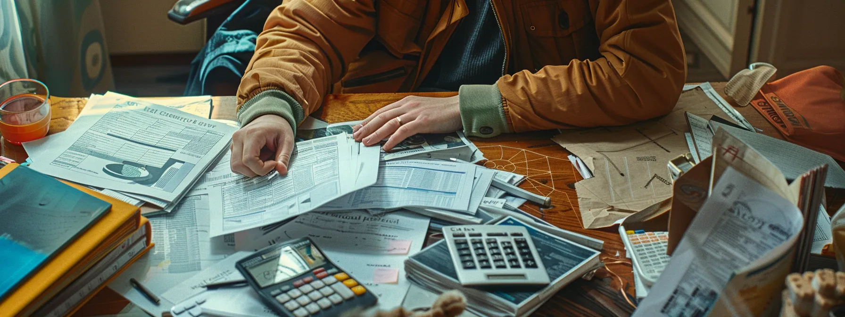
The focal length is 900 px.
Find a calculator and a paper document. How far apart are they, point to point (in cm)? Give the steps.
Calculator: pixel (494, 255), depth ≈ 104.3 cm
Paper document: pixel (136, 148), depth ≈ 130.8 cm
Offset in the image plane ≈ 51.7 cm
Depth offset = 130.8 - 104.3 = 26.5 cm
Distance = sqrt(offset in the image plane^2 + depth offset^2) = sqrt(51.7^2 + 26.5^2) = 58.1 cm
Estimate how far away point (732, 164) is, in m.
0.911
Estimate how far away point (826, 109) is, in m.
1.362
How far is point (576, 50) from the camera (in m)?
1.505
